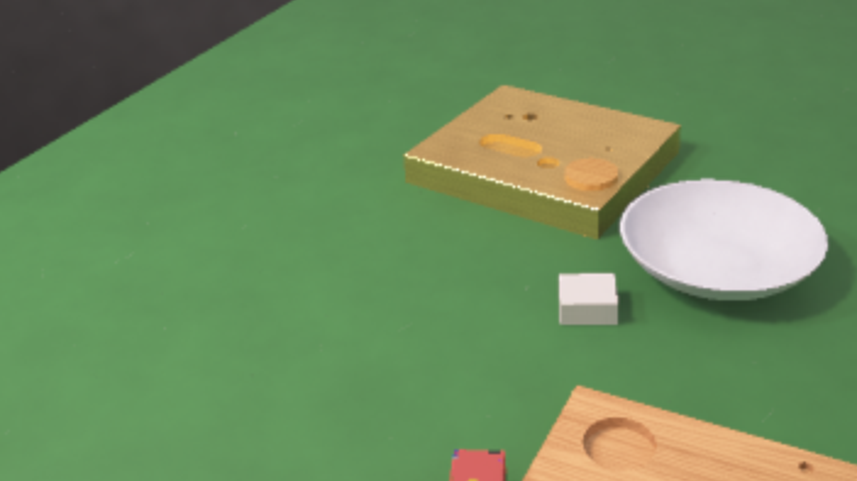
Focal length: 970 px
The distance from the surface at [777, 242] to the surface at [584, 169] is 18 cm.
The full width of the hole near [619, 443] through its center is 5 cm.
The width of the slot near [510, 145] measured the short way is 3 cm.
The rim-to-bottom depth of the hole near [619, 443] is 1 cm.
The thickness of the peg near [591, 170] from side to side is 5 cm.
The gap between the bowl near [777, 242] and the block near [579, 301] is 2 cm.
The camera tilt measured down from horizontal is 33 deg.
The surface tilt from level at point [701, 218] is 34 deg.
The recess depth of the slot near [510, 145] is 1 cm.
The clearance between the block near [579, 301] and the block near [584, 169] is 8 cm.
